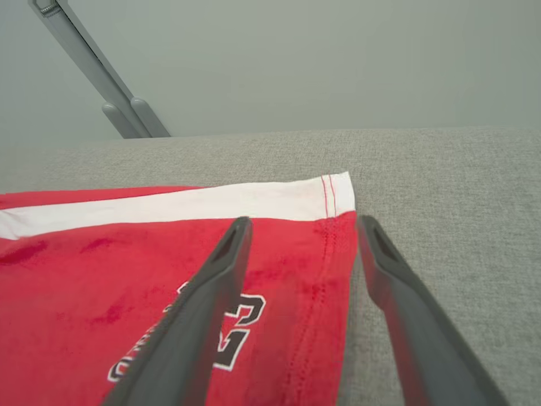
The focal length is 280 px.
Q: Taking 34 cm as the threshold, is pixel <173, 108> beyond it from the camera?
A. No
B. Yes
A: B
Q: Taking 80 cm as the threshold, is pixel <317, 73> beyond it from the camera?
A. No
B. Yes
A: A
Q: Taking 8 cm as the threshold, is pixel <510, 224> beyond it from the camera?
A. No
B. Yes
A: B
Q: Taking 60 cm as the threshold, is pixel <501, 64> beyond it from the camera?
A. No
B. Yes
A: A
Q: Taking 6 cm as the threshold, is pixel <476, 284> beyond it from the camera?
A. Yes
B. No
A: A
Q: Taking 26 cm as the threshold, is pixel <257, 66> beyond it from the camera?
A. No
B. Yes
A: B
